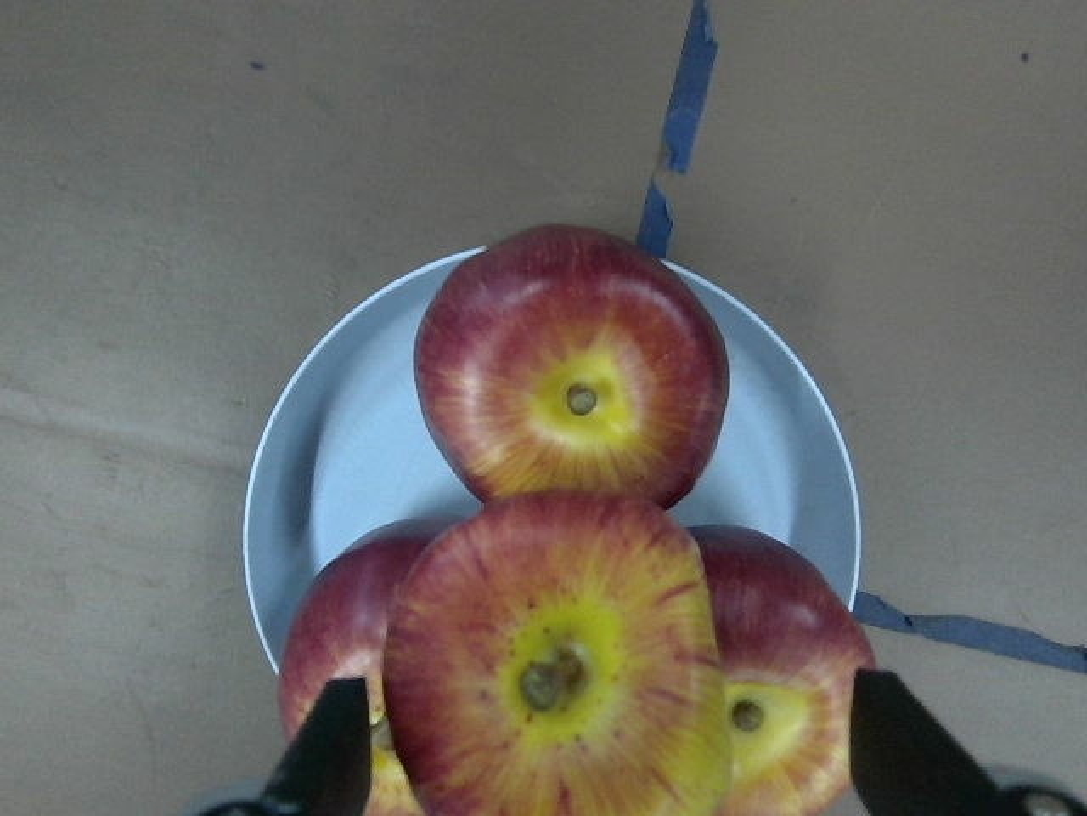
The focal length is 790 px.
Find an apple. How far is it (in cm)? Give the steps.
Location: (571, 361)
Edge pixels: (414, 359), (727, 368)
Apparent span = sqrt((727 - 414)**2 + (368 - 359)**2) = 313 px
Actual span ~ 7.3 cm
Distance from the camera = focal length * actual span / apparent span = 790 * 7.3 / 313 = 18.4 cm
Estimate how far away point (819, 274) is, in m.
0.243
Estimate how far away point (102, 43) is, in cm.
23.5
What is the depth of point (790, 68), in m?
0.235
